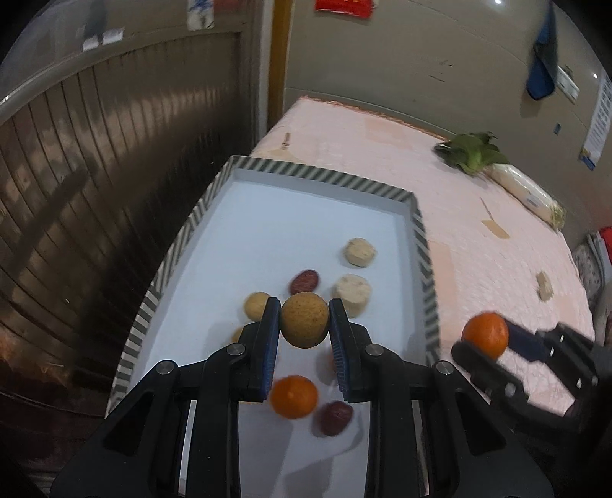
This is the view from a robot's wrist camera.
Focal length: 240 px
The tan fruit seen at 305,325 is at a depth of 11 cm.
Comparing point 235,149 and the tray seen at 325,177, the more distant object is point 235,149.
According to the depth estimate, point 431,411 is 5 cm from the camera.
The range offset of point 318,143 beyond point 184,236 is 18 cm.
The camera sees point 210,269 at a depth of 20 cm.
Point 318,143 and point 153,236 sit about 32 cm from each other.
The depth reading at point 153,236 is 34 cm.
